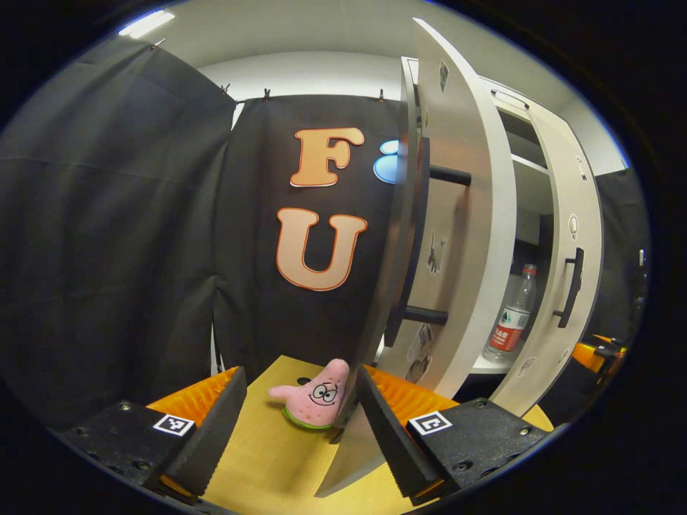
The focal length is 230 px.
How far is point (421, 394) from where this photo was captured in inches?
3.89

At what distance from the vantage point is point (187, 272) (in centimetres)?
64.9

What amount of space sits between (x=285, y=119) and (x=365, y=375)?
1.065 metres

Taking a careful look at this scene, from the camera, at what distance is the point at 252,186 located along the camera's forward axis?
0.807 m

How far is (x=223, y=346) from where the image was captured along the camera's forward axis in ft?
2.638

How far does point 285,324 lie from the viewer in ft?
2.755

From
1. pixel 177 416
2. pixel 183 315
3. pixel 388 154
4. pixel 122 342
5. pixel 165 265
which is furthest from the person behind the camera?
pixel 388 154

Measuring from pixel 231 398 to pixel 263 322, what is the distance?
0.820 meters

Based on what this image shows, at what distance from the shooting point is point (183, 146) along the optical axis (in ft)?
1.832

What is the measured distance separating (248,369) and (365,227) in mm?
848

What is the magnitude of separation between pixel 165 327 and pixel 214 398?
28.08 inches

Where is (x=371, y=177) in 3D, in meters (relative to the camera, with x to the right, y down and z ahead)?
(0.109, -0.330, 0.785)

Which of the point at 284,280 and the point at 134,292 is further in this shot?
the point at 284,280

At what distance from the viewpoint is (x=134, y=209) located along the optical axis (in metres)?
0.422

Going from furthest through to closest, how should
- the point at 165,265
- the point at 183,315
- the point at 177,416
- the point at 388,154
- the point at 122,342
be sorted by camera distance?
1. the point at 388,154
2. the point at 183,315
3. the point at 165,265
4. the point at 122,342
5. the point at 177,416

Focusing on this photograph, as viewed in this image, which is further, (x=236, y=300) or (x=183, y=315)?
(x=236, y=300)

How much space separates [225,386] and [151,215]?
664 millimetres

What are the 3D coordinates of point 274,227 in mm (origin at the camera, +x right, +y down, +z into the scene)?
(-255, -131, 819)

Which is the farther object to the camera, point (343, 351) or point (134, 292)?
point (343, 351)

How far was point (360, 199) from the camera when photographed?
79.0 cm

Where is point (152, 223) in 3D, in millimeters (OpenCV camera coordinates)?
(-554, -120, 492)

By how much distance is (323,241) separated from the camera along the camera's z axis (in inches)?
31.71

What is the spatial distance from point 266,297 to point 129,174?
0.700 m
